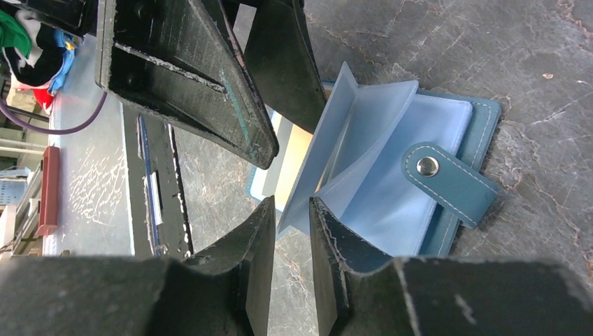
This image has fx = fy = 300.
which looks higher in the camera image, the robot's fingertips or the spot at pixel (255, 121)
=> the spot at pixel (255, 121)
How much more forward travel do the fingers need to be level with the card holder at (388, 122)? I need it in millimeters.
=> 46
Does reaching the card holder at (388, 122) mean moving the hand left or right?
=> right
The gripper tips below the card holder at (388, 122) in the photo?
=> yes
